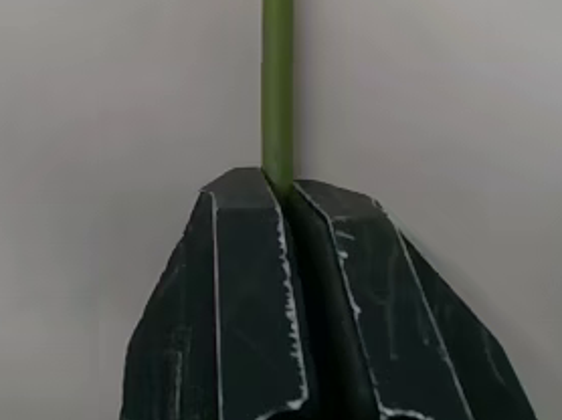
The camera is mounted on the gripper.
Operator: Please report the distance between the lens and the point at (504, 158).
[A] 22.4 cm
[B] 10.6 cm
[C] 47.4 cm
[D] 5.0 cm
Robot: B
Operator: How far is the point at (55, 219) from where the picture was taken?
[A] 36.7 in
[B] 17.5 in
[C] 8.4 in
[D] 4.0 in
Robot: D
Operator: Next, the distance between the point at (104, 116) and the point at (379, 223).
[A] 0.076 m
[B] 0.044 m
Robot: B
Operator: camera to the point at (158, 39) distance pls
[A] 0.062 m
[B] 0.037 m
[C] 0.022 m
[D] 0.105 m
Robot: D
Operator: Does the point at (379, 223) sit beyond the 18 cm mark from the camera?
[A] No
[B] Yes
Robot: A
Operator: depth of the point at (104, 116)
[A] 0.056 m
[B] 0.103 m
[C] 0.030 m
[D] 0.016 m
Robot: B
